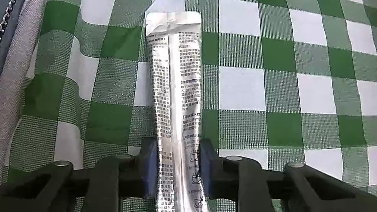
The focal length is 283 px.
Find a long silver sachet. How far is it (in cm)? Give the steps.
Position in the image: (174, 69)
Endpoints: (156, 118), (201, 115)
Span in pixels = sqrt((201 - 156)^2 + (118 - 115)^2) = 45 px
Actual span ≈ 2.5 cm
Distance = focal length * actual span / span in pixels = 283 * 2.5 / 45 = 15.7 cm
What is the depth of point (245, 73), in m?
0.198
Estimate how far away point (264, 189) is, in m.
0.077
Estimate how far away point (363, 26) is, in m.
0.228
